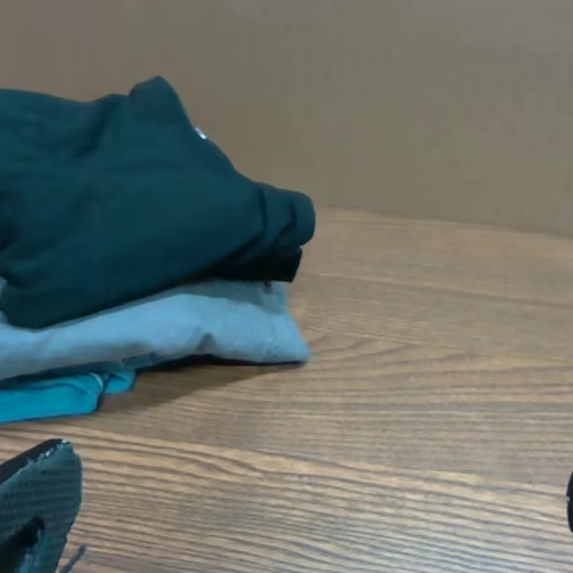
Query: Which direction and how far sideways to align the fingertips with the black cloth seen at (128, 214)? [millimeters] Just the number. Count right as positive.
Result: -116
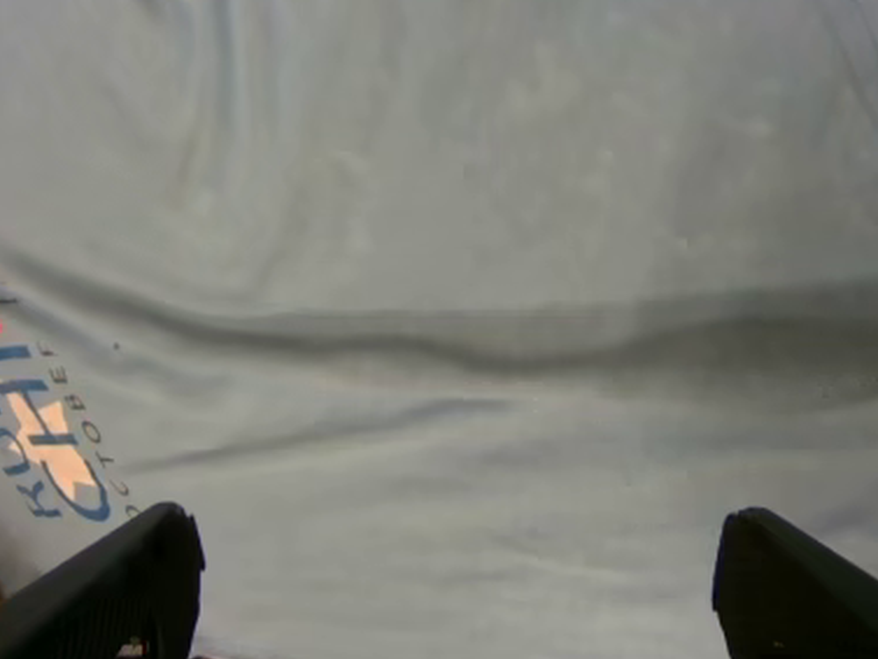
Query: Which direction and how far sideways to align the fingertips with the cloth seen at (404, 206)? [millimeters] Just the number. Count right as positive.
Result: -18
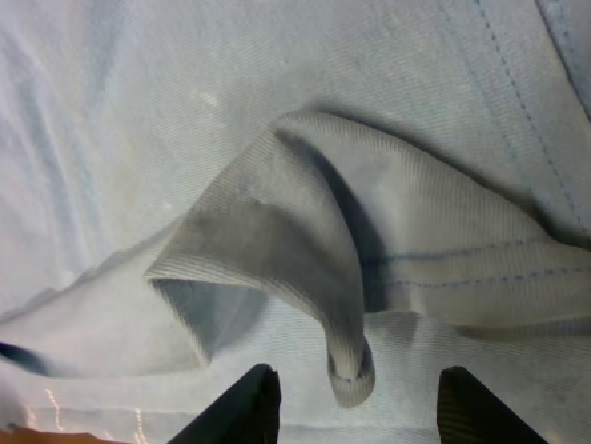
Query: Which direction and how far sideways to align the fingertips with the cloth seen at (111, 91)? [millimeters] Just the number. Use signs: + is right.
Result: -83
